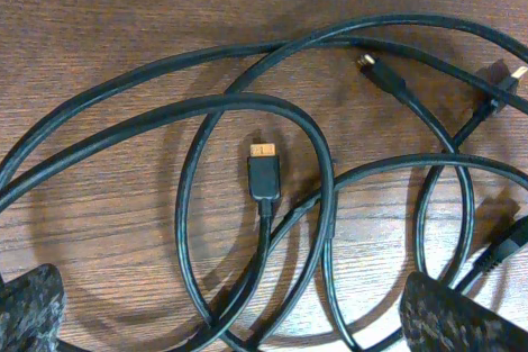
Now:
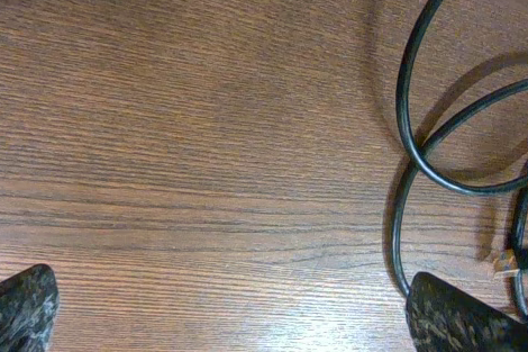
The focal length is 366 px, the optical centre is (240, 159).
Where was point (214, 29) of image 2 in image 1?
[6, 30]
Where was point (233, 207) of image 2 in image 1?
[76, 213]
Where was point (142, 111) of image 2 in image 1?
out of view
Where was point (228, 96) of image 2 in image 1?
[41, 97]
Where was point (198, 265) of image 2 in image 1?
hidden
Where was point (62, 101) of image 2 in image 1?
out of view
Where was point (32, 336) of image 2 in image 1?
on the gripper
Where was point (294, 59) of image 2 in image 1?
[108, 44]
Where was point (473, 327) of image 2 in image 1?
on the gripper
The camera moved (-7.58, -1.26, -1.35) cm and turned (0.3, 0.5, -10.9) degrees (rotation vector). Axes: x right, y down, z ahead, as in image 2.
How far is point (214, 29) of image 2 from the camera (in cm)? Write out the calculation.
Match in image 1: (6, 30)
Lens distortion: small
With the camera's turn undone = (6, 30) rotated by (-0.3, -0.5, 10.9) degrees = (31, -11)
Parallax in x = 31 − 214 = -183 px
Pixels from centre = 31 − 240 = -209 px
Depth = (focal length × move right − pixels from centre × move ahead) / parallax = (366 × (-7.58) − (-209) × (-1.35)) / (-183) = (-2774.28 − 282.15) / (-183) = -3056.43 / (-183) = 16.7 cm
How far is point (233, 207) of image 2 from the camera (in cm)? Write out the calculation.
Match in image 1: (76, 213)
Lens distortion: small
With the camera's turn undone = (76, 213) rotated by (-0.3, -0.5, 10.9) degrees = (65, 183)
Parallax in x = 65 − 233 = -168 px
Pixels from centre = 65 − 240 = -175 px
Depth = (focal length × move right − pixels from centre × move ahead) / parallax = (366 × (-7.58) − (-175) × (-1.35)) / (-168) = (-2774.28 − 236.25) / (-168) = -3010.53 / (-168) = 17.9 cm
